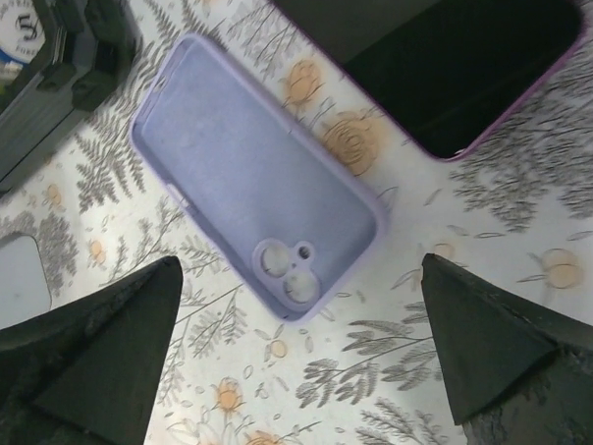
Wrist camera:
Where does the phone case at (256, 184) sit laterally compared with the fingertips?
1. right: 22 mm 2. left: 22 mm
2. left: 22 mm

Tell me how far into the scene the phone case sits, measured from the camera.
1. 216 mm 2. 110 mm 3. 424 mm 4. 831 mm
1. 216 mm

